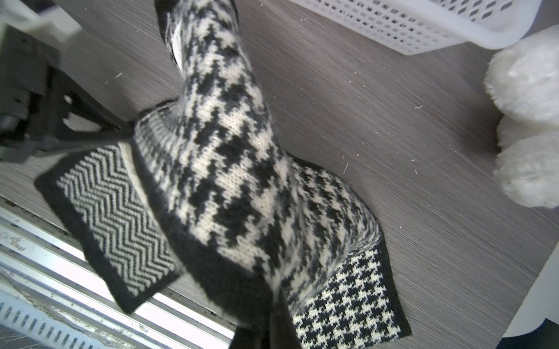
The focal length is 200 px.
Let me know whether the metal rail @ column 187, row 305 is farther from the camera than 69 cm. No.
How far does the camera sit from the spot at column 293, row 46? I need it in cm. 26.1 cm.
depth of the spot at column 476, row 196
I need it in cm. 29.1 cm.
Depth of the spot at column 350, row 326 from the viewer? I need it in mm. 293 mm.
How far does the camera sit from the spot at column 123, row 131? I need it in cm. 21.9 cm.
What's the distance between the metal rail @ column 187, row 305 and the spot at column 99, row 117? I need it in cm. 24.8 cm.
